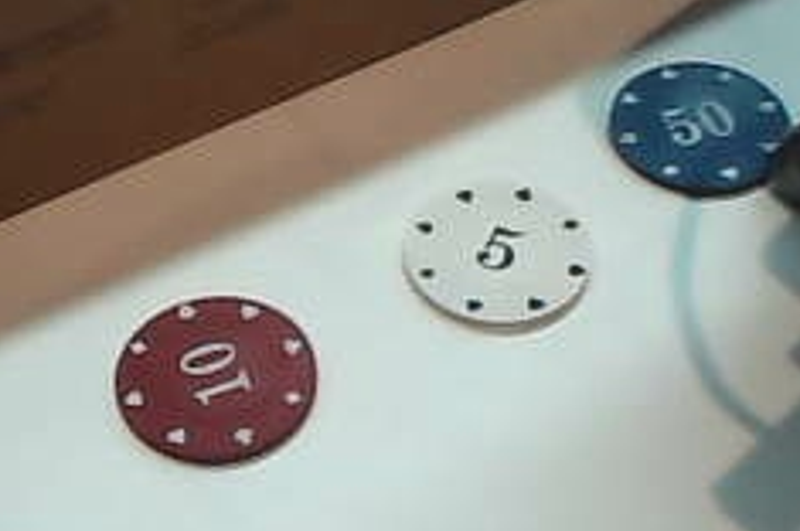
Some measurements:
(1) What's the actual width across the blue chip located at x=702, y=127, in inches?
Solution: The width of the blue chip located at x=702, y=127 is 1.4 in.
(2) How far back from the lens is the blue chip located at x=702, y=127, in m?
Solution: The blue chip located at x=702, y=127 lies at roughly 0.330 m from the camera.
